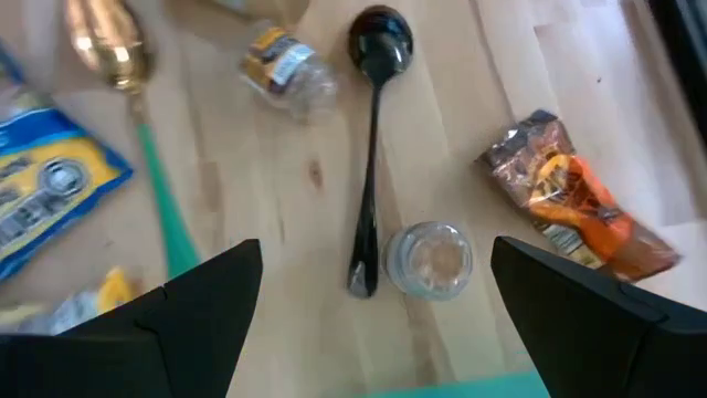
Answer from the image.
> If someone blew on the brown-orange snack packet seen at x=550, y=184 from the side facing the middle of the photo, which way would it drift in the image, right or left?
Right.
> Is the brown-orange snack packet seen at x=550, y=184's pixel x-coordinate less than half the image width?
No.
